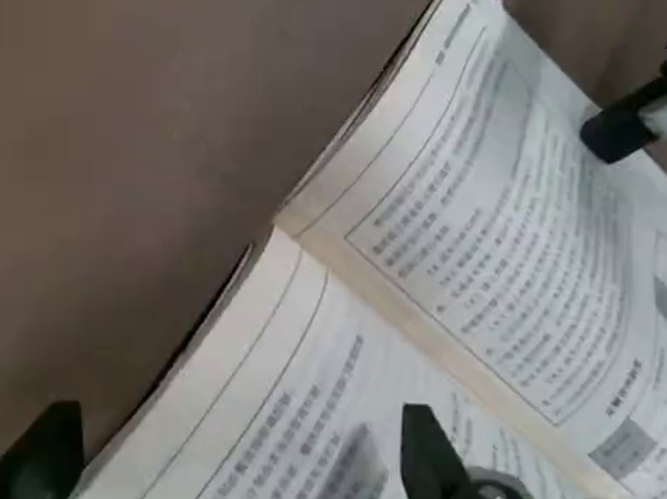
end effector centering move for the printed page at <464, 210> - 3.1 inches right, 2.1 inches up
the book separation from fingertips - 3.8 inches
depth reading for the printed page at <464, 210> - 7.8 inches
